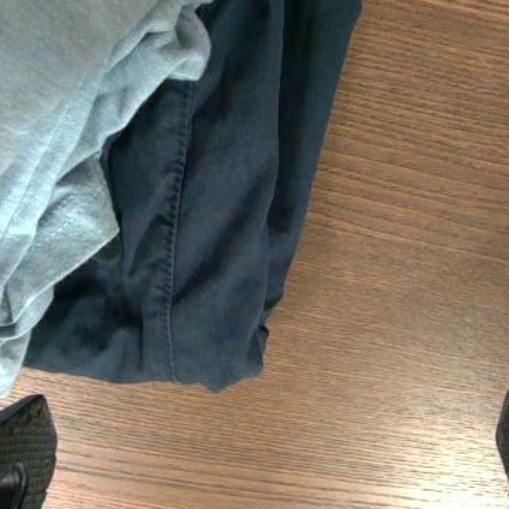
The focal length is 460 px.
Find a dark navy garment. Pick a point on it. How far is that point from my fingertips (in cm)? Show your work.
Where the fingertips would meet: at (275, 418), depth ≈ 9.5 cm
Dark navy garment: at (157, 313), depth ≈ 18.3 cm
Forward = object depth - fingertip depth = 18.3 - 9.5 = 8.8 cm
Right of the fingertips ≈ -4.8 cm
Down from the fingertips ≈ -1.1 cm
Total distance = √(forward² + right² + down²) = √(8.8² + (-4.8)² + (-1.1)²) = 10.1 cm
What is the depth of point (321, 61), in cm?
18.5
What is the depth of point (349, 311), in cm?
23.0
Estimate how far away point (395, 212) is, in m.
0.22
